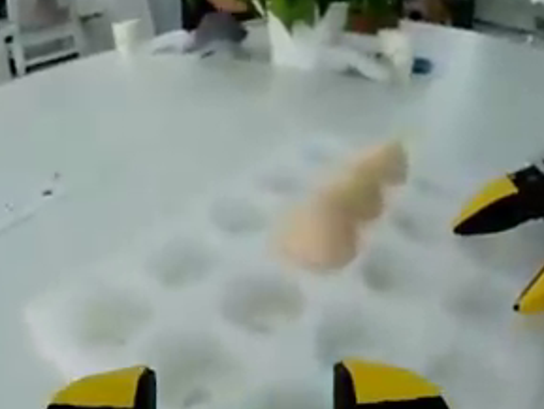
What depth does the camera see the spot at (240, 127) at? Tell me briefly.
The distance between the lens and the spot at (240, 127) is 44.9 centimetres.
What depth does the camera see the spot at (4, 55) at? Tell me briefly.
The distance between the lens and the spot at (4, 55) is 190.6 centimetres.
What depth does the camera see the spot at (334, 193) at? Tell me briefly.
The distance between the lens and the spot at (334, 193) is 24.4 centimetres.
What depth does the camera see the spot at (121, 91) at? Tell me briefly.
The distance between the lens and the spot at (121, 91) is 58.8 centimetres.
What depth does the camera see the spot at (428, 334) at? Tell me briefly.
The distance between the lens and the spot at (428, 334) is 16.8 centimetres.
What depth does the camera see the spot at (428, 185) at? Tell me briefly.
The distance between the lens and the spot at (428, 185) is 28.2 centimetres.
